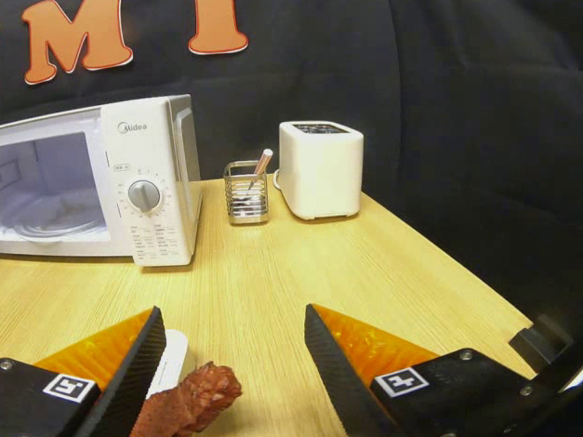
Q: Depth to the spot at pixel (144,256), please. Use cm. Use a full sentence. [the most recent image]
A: The spot at pixel (144,256) is at a depth of 35.0 centimeters.
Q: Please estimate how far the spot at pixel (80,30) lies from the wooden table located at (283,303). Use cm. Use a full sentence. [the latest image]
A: The real-world distance between the spot at pixel (80,30) and the wooden table located at (283,303) is approximately 87.0 centimeters.
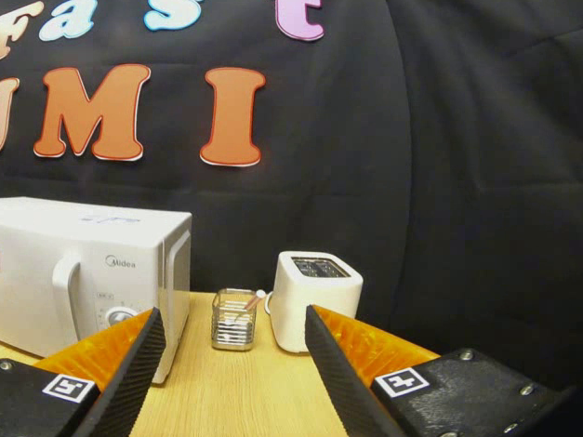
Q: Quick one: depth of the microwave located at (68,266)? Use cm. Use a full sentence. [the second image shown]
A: In camera coordinates, the microwave located at (68,266) has a depth of 24.4 centimeters.
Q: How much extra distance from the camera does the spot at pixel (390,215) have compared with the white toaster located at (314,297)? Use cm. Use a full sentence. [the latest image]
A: Along the viewing axis, the spot at pixel (390,215) lies beyond the white toaster located at (314,297) by 41.0 centimeters.
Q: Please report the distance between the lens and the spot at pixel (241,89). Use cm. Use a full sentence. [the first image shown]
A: The picture puts the spot at pixel (241,89) at a depth of 69.1 centimeters.
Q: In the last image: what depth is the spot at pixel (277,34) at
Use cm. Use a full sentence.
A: Judging by eye, the spot at pixel (277,34) is 70.7 centimeters from the camera.
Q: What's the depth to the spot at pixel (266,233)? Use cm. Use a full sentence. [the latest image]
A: From the lens, the spot at pixel (266,233) is about 77.5 centimeters away.
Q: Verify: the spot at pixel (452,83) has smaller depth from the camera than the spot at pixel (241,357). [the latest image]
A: No.
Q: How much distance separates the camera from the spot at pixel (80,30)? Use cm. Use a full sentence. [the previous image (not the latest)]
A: The z-distance from the camera to the spot at pixel (80,30) is 48.0 centimeters.
